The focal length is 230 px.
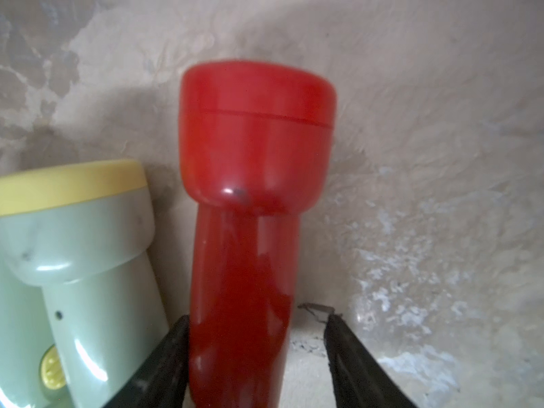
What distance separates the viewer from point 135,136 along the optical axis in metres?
0.10

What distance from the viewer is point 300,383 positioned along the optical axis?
0.11m

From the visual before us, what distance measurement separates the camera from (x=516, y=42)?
0.268ft

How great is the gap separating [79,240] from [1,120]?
0.10 m

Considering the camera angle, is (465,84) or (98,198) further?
(465,84)

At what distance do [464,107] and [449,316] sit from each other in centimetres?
7.7

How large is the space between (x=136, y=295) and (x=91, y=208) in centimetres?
3.2

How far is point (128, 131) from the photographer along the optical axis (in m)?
0.10

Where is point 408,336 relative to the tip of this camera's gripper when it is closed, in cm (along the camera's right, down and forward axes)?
(6.2, 0.3, 0.6)

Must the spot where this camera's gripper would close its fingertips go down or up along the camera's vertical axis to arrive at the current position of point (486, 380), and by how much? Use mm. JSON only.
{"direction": "down", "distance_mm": 19}

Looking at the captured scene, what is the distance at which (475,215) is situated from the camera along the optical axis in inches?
3.60

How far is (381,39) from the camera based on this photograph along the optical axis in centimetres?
8.5

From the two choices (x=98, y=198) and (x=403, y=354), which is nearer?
(x=98, y=198)

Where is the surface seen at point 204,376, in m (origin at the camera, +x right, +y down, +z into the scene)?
(-0.022, 0.052, 0.073)

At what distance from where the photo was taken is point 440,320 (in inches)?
3.90

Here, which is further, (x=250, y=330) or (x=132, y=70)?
(x=132, y=70)

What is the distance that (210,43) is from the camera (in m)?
0.09

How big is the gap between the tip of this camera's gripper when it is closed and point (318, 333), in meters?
0.03

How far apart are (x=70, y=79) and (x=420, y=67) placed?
14.6 centimetres

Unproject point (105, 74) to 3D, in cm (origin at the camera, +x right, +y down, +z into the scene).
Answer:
(-7.4, -5.3, 9.7)

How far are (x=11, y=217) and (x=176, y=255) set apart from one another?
5.7cm

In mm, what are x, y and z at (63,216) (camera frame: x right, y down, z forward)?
(-58, 3, 61)

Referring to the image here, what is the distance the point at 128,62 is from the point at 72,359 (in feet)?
0.36

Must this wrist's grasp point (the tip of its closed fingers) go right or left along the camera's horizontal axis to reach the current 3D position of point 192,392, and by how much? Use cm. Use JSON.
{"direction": "left", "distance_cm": 2.3}

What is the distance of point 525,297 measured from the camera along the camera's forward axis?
9.4cm
